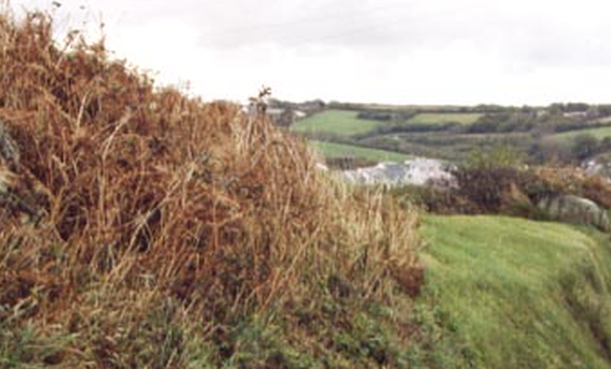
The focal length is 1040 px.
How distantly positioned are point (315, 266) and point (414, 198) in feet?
37.3

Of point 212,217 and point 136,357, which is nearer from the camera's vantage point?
point 136,357

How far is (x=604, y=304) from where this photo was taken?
17240 mm

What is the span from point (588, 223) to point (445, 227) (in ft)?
22.5

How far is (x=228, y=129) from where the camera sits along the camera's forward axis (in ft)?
34.9

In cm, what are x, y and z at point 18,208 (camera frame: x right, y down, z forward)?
(-201, 17, 725)

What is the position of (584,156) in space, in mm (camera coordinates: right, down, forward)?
(20091, -2018, 74997)

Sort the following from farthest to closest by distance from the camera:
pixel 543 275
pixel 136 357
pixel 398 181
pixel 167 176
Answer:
pixel 398 181
pixel 543 275
pixel 167 176
pixel 136 357

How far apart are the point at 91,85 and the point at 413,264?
4.46 m

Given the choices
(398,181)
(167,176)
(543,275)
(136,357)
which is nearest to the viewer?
(136,357)

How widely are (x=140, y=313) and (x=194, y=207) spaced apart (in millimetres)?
1518

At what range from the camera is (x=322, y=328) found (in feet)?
29.8

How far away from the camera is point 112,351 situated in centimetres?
653

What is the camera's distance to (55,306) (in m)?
6.37

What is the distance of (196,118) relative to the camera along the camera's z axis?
9.93 metres

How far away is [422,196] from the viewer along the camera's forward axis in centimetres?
2142

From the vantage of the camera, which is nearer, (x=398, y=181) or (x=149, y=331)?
(x=149, y=331)

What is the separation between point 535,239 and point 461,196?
475 cm

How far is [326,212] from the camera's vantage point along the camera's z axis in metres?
10.6

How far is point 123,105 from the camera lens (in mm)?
9149

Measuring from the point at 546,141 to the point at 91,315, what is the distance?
72.3m

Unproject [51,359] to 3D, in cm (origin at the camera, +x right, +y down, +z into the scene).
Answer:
(-149, 102, 607)
